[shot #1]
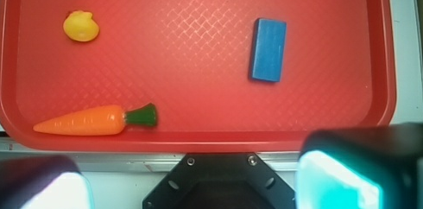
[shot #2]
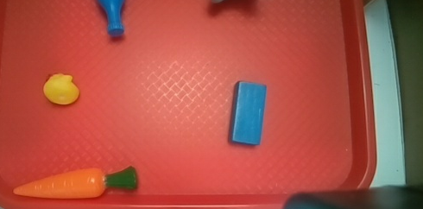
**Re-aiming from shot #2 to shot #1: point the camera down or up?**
down

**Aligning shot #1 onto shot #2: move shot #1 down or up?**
down

